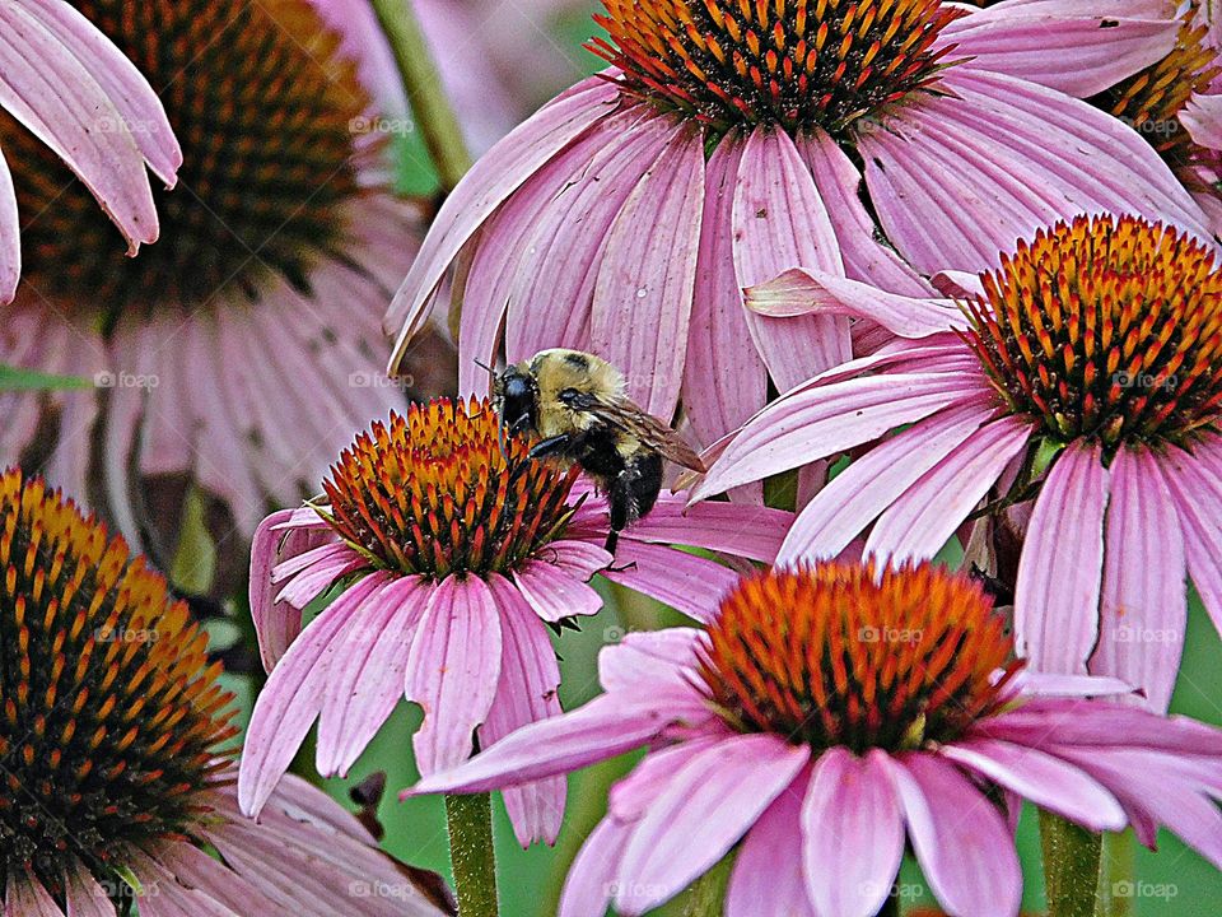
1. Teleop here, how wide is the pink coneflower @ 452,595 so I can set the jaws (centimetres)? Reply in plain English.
Around 5 centimetres, I'd say.
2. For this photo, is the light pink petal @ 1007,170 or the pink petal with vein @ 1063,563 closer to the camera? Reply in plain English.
Should be the pink petal with vein.
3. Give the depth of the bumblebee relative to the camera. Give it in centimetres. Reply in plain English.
Looks like 21 centimetres.
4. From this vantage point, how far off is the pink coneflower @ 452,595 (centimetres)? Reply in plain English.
It's about 20 centimetres away.
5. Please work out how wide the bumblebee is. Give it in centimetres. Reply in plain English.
That'd be about 1 centimetre.
